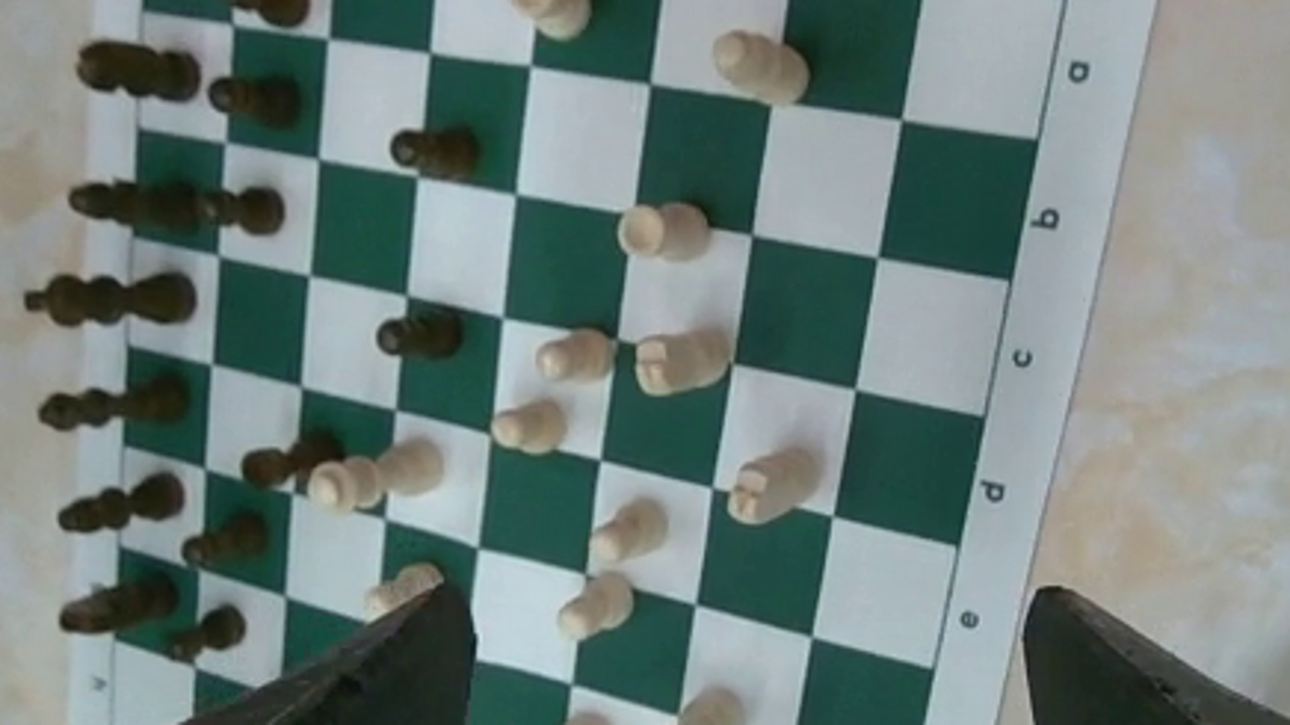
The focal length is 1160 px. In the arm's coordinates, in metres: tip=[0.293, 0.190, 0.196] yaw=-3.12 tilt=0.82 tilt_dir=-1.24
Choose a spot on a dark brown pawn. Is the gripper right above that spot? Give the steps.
Dark brown pawn: pixel (282, 1)
Where the gripper would land: (959, 464)
Gap right in the picture ~ -0.206 m
Gap up in the picture ~ 0.134 m
Picture right, in the arm's axes = (cos(yaw), sin(yaw)) = (cos(-3.12), sin(-3.12)) = (-1.000, -0.022)
Picture up, in the arm's axes = (-sin(yaw), cos(yaw)) = (0.022, -1.000)
Move = gap right * picture right + gap up * picture up = -0.206 * (-1.000, -0.022) + 0.134 * (0.022, -1.000) = (0.209, -0.129) m
New position = tip + move = (0.293, 0.190) + (0.209, -0.129) = (0.502, 0.061) m
Distance to move = sqrt(0.209**2 + (-0.129)**2) = 0.246 m
Lined up (within 0.02 m)? 0.246 >= 0.02, so no
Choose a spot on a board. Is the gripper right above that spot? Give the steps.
Board: pixel (900, 267)
Where the gripper would land: (959, 464)
Gap right in the picture ~ -0.017 m
Gap up in the picture ~ 0.053 m
Picture right, in the arm's axes = (cos(yaw), sin(yaw)) = (cos(-3.12), sin(-3.12)) = (-1.000, -0.022)
Picture up, in the arm's axes = (-sin(yaw), cos(yaw)) = (0.022, -1.000)
Move = gap right * picture right + gap up * picture up = -0.017 * (-1.000, -0.022) + 0.053 * (0.022, -1.000) = (0.018, -0.053) m
New position = tip + move = (0.293, 0.190) + (0.018, -0.053) = (0.311, 0.137) m
Distance to move = sqrt(0.018**2 + (-0.053)**2) = 0.056 m
Lined up (within 0.02 m)? 0.056 >= 0.02, so no
